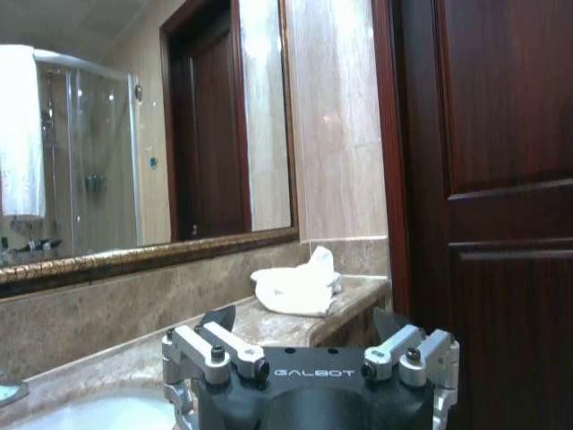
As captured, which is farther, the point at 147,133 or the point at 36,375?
the point at 147,133

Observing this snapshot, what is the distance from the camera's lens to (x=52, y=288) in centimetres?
57.9

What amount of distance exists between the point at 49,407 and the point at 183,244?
1.264ft

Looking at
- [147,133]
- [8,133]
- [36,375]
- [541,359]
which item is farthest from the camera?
[147,133]

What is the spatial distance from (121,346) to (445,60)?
1216 mm

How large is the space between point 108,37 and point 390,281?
2.44 m

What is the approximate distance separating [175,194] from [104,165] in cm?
68.2

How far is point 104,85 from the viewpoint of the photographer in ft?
6.82

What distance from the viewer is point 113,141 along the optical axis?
2.15 meters

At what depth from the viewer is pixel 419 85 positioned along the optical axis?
1.11m

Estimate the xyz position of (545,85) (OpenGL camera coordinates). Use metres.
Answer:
(0.780, 0.307, -0.890)

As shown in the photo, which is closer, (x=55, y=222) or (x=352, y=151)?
(x=352, y=151)

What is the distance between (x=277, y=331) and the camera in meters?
0.68

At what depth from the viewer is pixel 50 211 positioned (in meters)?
1.82

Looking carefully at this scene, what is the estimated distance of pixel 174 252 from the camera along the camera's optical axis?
0.78 metres

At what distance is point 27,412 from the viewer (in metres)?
0.47

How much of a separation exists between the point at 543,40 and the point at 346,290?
0.84m

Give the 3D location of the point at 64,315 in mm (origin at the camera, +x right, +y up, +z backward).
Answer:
(-465, -149, -586)

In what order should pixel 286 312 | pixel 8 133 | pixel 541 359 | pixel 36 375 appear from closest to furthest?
1. pixel 36 375
2. pixel 286 312
3. pixel 541 359
4. pixel 8 133

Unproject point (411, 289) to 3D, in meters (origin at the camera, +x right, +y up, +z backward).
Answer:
(0.434, -0.193, -1.052)

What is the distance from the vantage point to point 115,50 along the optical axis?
2327mm

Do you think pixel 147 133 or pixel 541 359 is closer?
pixel 541 359

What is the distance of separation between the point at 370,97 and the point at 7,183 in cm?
196.5
